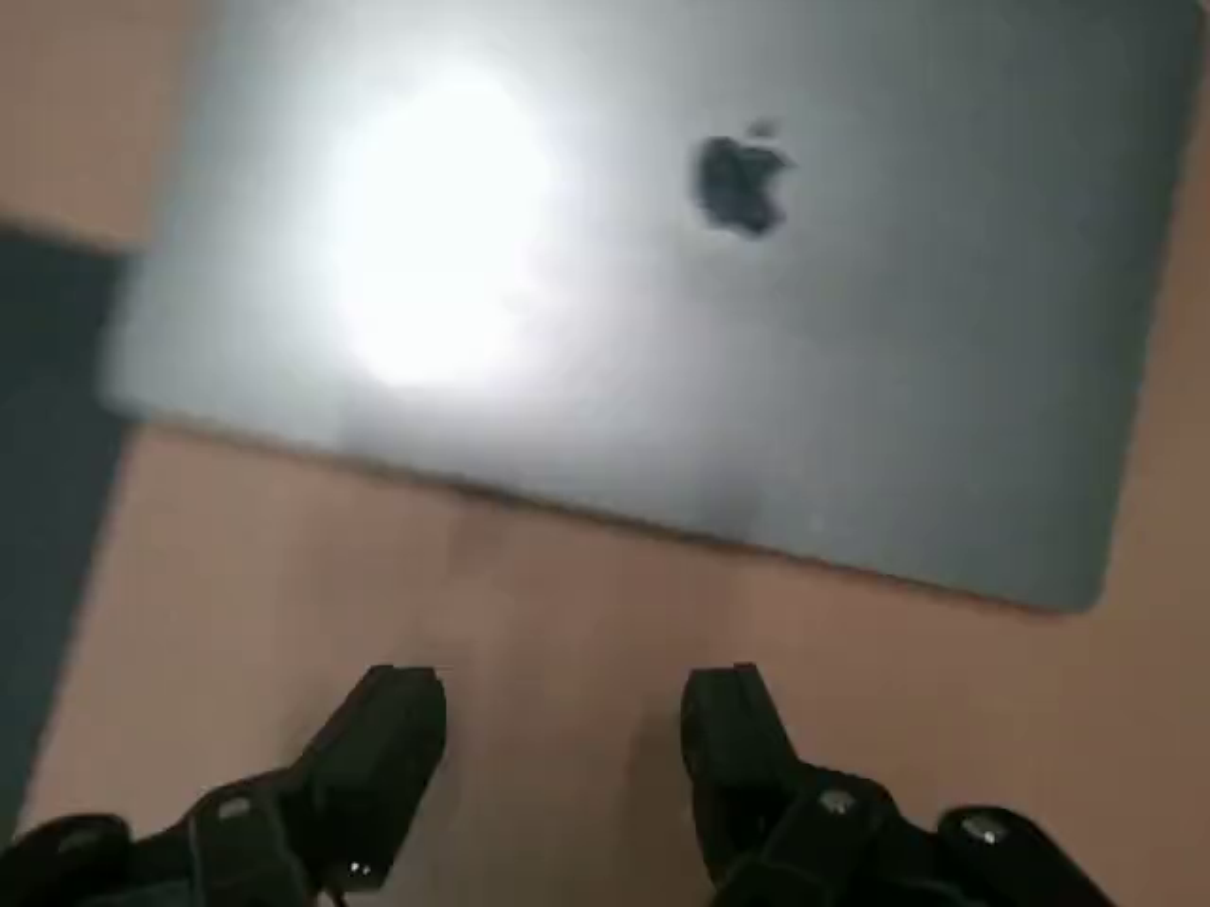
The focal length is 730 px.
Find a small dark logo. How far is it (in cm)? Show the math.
Position in the image: (732, 174)
Endpoints: (734, 229), (748, 131)
Apparent size = √((748 − 734)² + (229 − 131)²) = 99 px
Physical size ≈ 2.9 cm
Depth = focal length × physical size ÷ apparent size = 730 × 2.9 ÷ 99 = 21.4 cm
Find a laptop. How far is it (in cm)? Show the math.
Position in the image: (776, 274)
Endpoints: (184, 127), (1148, 310)
Apparent size = √((1148 − 184)² + (310 − 127)²) = 981 px
Physical size ≈ 29.3 cm
Depth = focal length × physical size ÷ apparent size = 730 × 29.3 ÷ 981 = 21.8 cm
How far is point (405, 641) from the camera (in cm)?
20.1
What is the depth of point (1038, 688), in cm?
23.1
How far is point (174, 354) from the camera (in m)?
0.190
